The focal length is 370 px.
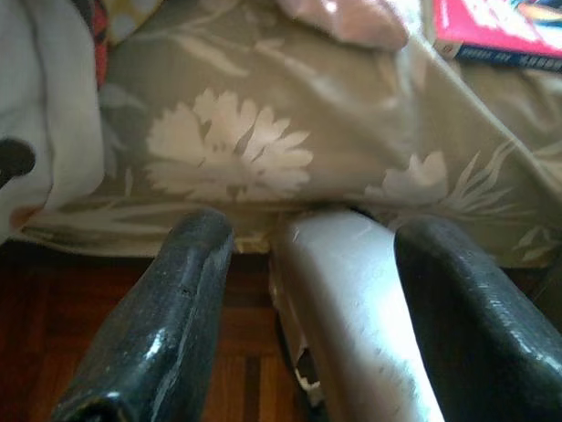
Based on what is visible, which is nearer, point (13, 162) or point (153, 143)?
point (13, 162)

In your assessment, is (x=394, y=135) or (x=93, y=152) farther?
(x=394, y=135)

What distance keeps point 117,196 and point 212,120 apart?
0.098 meters

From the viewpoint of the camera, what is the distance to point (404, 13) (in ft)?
0.807

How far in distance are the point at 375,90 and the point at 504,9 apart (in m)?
0.114

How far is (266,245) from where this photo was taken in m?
0.375

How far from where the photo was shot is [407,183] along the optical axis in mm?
261

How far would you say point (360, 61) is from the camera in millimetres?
233

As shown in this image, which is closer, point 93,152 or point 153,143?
point 93,152

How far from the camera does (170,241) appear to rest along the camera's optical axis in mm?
78

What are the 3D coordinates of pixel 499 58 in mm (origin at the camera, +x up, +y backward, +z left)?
(102, -242, -146)

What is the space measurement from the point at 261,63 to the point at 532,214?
0.264 meters

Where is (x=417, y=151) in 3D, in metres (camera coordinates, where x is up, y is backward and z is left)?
(0.041, -0.249, -0.093)

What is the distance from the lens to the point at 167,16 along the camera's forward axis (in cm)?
22.3

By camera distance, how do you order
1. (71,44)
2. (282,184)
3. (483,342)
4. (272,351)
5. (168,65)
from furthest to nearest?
(272,351) > (282,184) > (168,65) > (71,44) > (483,342)

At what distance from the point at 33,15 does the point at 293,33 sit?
0.455 feet

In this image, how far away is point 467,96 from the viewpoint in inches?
9.43

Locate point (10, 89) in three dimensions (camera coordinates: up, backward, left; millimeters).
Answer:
(51, -156, 114)

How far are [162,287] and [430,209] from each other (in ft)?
0.904

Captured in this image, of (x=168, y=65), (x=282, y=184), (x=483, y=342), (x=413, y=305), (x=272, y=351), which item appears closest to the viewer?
(x=483, y=342)

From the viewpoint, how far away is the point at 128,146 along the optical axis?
234 millimetres

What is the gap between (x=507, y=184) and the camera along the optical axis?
27.3 cm

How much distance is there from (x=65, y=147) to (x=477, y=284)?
7.58 inches
